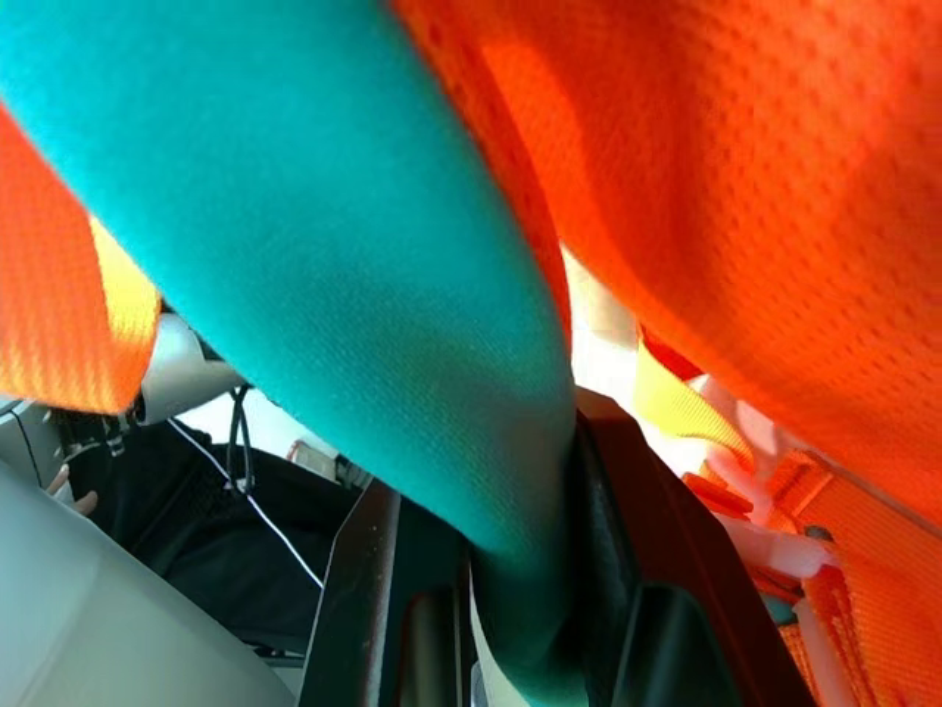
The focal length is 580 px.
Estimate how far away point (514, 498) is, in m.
0.06
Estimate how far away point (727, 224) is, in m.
0.08
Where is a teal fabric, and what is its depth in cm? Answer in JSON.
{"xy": [368, 296], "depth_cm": 5.4}
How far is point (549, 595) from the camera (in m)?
0.07
